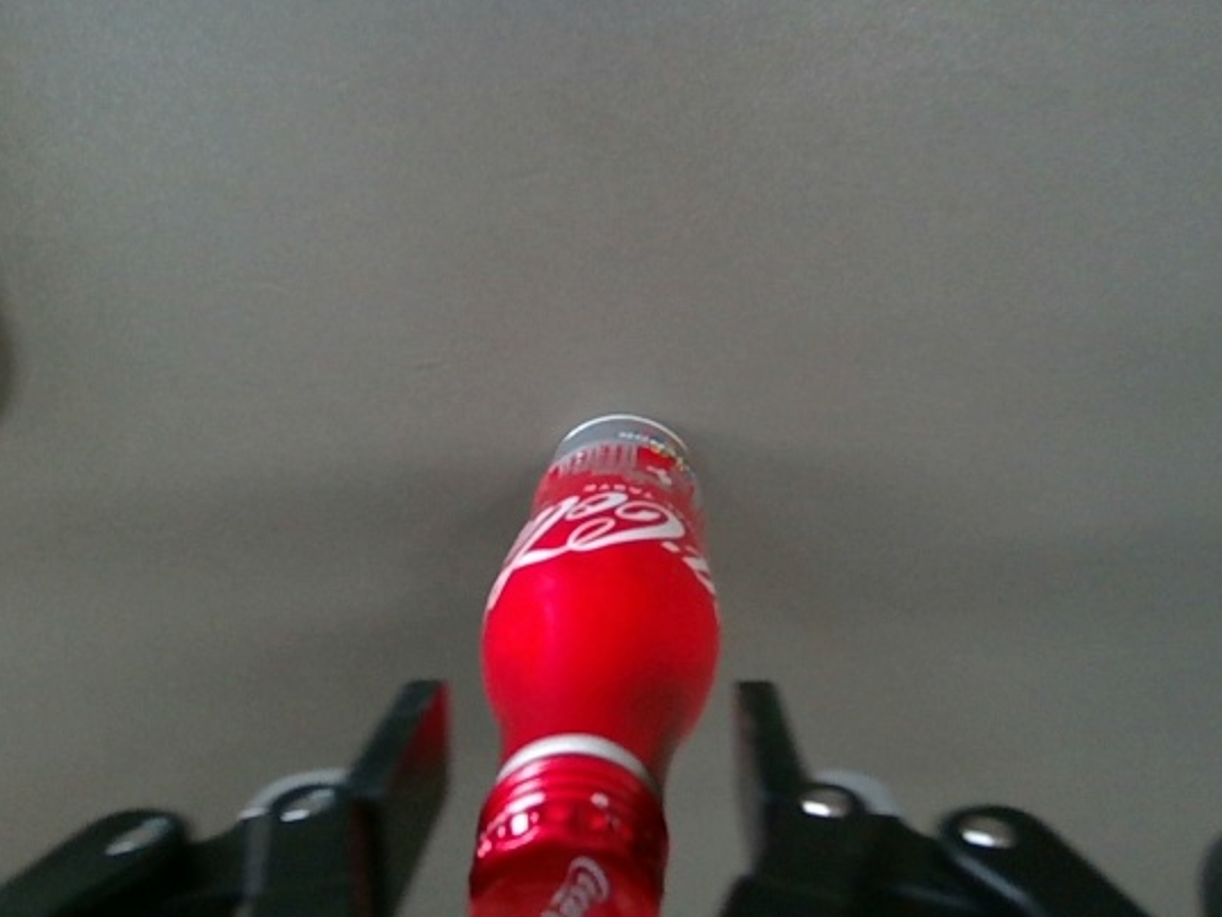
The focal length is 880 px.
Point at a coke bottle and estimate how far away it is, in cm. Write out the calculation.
Location: (601, 626)
Opposite edges: (487, 687), (705, 699)
Apparent span = sqrt((705 - 487)**2 + (699 - 687)**2) = 218 px
True span ~ 4.0 cm
Depth = focal length * true span / apparent span = 880 * 4.0 / 218 = 16.1 cm
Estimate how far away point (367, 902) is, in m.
0.108
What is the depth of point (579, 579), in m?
0.167
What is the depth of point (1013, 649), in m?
0.307
